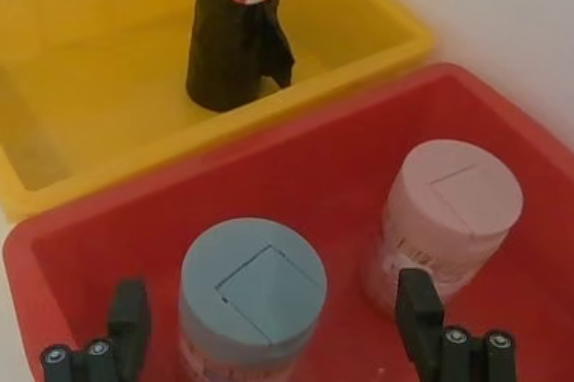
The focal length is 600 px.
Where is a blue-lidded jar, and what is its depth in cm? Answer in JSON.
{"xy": [249, 292], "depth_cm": 19.3}
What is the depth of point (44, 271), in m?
0.22
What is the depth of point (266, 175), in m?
0.27
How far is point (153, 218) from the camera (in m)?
0.24
